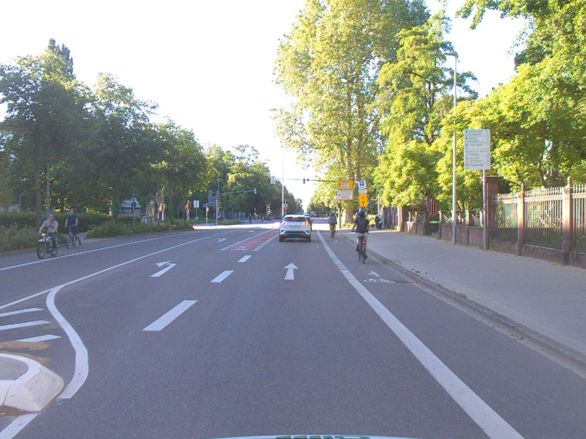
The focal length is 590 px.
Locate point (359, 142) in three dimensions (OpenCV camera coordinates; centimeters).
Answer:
(793, -877, 7090)

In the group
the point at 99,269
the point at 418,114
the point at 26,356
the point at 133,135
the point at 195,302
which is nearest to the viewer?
the point at 26,356

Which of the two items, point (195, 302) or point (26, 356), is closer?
point (26, 356)

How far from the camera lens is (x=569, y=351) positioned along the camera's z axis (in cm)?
685

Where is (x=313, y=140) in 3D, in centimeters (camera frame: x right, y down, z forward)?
(224, -813, 6385)

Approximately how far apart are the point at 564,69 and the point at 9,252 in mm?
22066

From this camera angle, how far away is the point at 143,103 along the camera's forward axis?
1706 inches

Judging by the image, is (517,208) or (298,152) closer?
(517,208)

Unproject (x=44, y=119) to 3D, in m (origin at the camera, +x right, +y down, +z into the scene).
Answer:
(-11.76, -4.53, 27.96)

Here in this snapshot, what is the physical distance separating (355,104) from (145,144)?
28.9m

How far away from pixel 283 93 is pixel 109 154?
33234mm

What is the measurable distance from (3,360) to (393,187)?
40.0 m

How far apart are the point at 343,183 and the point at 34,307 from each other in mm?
60900

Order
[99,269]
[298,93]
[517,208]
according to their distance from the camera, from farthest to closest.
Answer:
[298,93]
[517,208]
[99,269]

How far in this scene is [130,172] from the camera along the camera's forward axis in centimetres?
4309

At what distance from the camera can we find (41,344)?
6917mm

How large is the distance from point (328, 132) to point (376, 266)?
151 ft

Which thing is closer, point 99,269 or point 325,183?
point 99,269

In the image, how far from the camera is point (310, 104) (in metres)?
62.7

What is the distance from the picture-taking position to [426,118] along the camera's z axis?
165ft

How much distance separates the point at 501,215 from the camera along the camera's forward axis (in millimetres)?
22394

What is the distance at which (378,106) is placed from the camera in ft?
187

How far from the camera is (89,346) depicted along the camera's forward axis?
6912 mm
